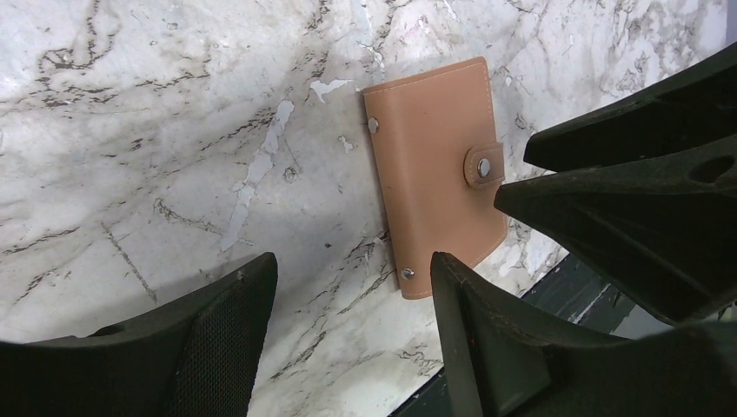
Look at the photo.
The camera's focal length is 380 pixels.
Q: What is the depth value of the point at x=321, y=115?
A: 160 mm.
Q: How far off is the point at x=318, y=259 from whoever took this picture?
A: 169 mm.
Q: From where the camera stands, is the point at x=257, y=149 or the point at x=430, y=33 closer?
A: The point at x=257, y=149.
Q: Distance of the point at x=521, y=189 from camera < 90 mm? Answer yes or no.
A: No.
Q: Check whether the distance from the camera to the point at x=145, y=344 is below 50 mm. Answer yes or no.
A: No.
